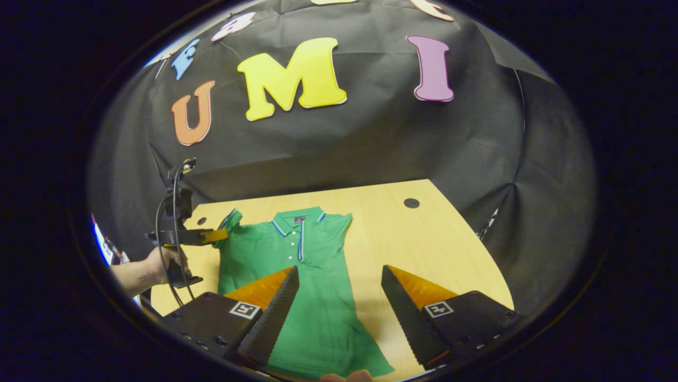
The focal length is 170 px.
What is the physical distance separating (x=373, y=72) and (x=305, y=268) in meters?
0.64

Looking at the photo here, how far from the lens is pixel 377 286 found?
30.1 cm

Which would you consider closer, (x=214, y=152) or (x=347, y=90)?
(x=347, y=90)

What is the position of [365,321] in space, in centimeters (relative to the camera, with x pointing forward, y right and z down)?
(23.1, 4.8, 26.7)

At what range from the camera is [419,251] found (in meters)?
0.36

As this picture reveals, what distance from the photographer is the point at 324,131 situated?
19.75 inches

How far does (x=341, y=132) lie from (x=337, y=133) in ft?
0.04

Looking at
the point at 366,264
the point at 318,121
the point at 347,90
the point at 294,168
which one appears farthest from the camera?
the point at 294,168

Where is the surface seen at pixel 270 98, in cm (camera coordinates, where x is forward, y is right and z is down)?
(42.9, -22.3, -35.3)

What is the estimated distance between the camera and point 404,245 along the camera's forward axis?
387mm

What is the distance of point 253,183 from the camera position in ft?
2.04

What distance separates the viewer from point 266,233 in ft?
1.54

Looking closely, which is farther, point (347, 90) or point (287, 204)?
point (287, 204)

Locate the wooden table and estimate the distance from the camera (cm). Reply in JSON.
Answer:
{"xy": [434, 249], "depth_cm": 35.9}

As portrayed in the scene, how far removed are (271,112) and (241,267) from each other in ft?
1.74

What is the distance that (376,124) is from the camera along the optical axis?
48.8 cm

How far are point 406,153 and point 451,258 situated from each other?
1.383 ft

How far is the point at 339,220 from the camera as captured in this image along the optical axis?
48.7 centimetres
